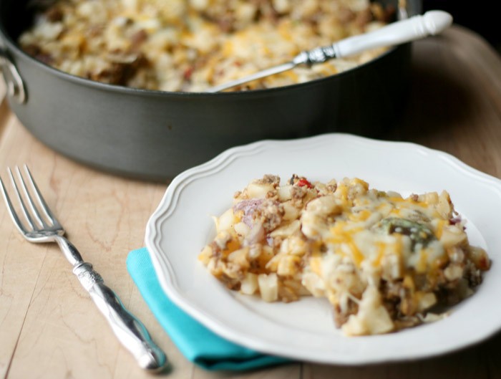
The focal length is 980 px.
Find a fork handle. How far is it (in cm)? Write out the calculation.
Pixel: (120, 319)
Edges: (73, 246), (160, 368)
Size in the image = sqrt((160 - 73)**2 + (368 - 246)**2) = 150 px
Actual size ~ 8.9 cm
Distance = focal length * actual size / size in the image = 980 * 8.9 / 150 = 58.1 cm
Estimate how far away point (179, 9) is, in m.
0.87
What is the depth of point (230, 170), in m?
0.67
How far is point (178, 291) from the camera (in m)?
0.55
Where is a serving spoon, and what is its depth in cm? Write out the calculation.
Pixel: (358, 45)
Edges: (206, 90), (451, 17)
Size in the image = sqrt((451 - 206)**2 + (90 - 17)**2) = 256 px
Actual size ~ 18.9 cm
Distance = focal length * actual size / size in the image = 980 * 18.9 / 256 = 72.4 cm
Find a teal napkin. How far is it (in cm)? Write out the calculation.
Pixel: (191, 328)
Edges: (127, 266), (242, 370)
Size in the image = sqrt((242 - 127)**2 + (370 - 266)**2) = 155 px
Actual size ~ 8.9 cm
Distance = focal length * actual size / size in the image = 980 * 8.9 / 155 = 56.3 cm
